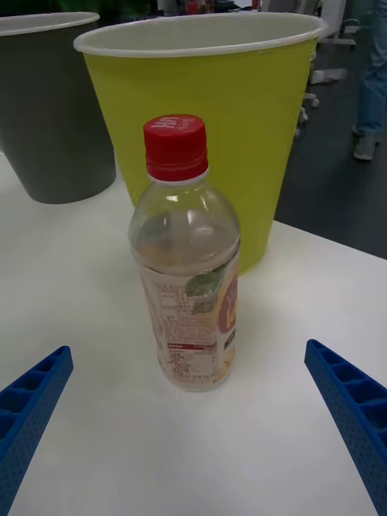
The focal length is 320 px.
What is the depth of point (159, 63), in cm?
20.2
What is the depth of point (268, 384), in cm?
26.9
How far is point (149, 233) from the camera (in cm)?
16.8
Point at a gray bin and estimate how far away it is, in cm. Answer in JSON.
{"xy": [48, 122], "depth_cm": 41.5}
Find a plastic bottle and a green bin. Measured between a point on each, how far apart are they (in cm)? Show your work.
Plastic bottle: pixel (188, 266), depth ≈ 17.0 cm
Green bin: pixel (202, 97), depth ≈ 21.5 cm
Gap in the image plane ≈ 11.4 cm
Depth gap = 21.5 − 17.0 = 4.5 cm
Straight-line distance = √(gap in the image plane² + depth gap²) = √(11.4² + 4.5²) = 12.3 cm
